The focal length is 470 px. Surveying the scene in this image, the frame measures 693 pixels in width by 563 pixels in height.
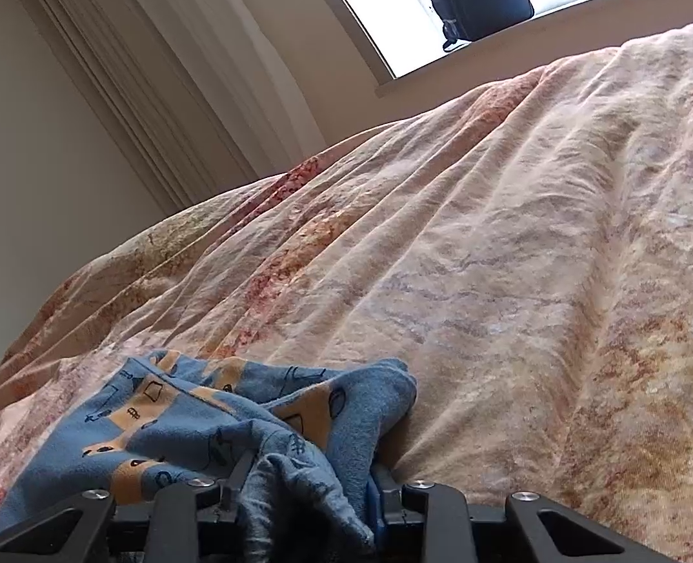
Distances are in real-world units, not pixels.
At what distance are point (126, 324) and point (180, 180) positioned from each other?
74.12 inches

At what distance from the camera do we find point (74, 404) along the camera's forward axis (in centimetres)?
39.7

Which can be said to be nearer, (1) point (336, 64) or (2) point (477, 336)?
(2) point (477, 336)

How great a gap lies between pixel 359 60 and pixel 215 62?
580 millimetres

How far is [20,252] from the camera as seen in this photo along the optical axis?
174.8cm

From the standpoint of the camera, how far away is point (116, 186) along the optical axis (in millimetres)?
2167

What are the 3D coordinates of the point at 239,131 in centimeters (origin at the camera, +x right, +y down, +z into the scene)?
(-43.6, -64.3, 194.4)

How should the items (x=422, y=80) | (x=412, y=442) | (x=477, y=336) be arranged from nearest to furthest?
(x=412, y=442) → (x=477, y=336) → (x=422, y=80)

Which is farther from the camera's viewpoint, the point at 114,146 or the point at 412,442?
the point at 114,146

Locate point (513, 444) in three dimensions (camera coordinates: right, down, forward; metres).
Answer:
(0.046, 0.043, 0.120)

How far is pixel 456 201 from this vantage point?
27.1cm

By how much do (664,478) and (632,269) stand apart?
0.289ft

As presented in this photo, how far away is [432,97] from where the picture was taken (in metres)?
1.658

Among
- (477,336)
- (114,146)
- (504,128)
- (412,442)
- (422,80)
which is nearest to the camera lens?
(412,442)

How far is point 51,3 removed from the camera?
1892mm

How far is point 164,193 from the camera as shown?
229.6 centimetres

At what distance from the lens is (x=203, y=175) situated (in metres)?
2.165

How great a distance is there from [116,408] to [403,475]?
162 mm

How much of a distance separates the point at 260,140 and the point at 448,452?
6.365 ft

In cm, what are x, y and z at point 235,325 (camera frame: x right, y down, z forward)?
(-7.5, 2.9, 31.7)

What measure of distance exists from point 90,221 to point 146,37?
90.4 cm

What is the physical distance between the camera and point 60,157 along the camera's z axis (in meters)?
1.974

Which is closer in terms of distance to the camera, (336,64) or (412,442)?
(412,442)
